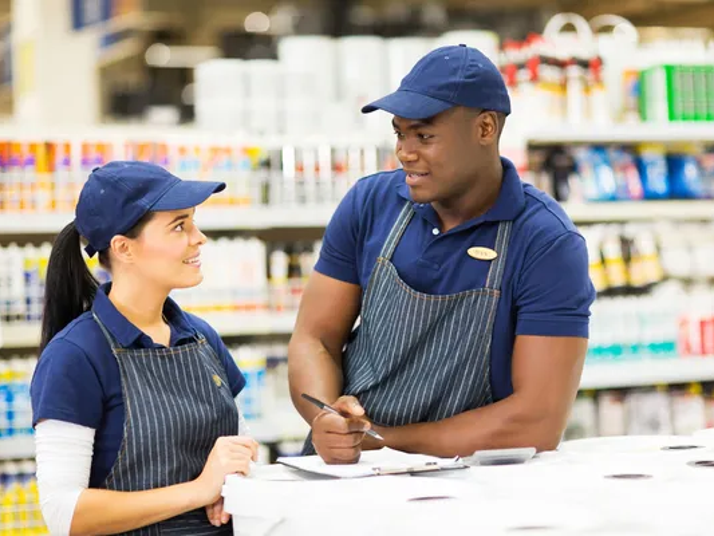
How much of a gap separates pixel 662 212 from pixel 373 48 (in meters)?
1.73

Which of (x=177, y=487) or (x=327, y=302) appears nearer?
(x=177, y=487)

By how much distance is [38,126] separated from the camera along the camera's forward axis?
521cm

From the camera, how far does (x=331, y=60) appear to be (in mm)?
5943

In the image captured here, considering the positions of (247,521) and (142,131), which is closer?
(247,521)

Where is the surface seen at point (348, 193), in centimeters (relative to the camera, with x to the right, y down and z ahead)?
(-2, -19, 304)

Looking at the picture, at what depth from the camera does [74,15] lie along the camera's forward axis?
24.4 feet

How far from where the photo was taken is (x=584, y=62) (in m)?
6.04

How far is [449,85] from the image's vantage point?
270 cm

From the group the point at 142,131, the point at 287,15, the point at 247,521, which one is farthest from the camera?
the point at 287,15

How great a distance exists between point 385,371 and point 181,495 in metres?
0.63

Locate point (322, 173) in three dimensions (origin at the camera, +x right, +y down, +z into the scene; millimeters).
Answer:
(-165, -446, 5580)

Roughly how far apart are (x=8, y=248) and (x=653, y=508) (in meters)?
3.77

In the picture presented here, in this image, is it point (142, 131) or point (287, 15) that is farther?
point (287, 15)

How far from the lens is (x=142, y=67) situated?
18.2 metres

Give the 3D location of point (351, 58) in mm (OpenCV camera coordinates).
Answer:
(-27, -1050, 5911)

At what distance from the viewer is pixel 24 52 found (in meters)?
8.12

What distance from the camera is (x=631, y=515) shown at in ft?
6.19

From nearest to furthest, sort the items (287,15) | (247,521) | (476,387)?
(247,521) < (476,387) < (287,15)

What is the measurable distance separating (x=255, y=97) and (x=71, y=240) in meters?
3.04

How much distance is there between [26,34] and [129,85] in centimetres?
833

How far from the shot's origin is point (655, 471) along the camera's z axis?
2.28 meters

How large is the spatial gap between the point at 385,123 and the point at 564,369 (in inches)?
129
